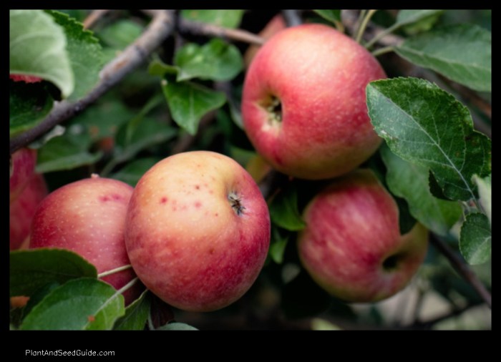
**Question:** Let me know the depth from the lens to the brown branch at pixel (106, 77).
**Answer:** 430 mm

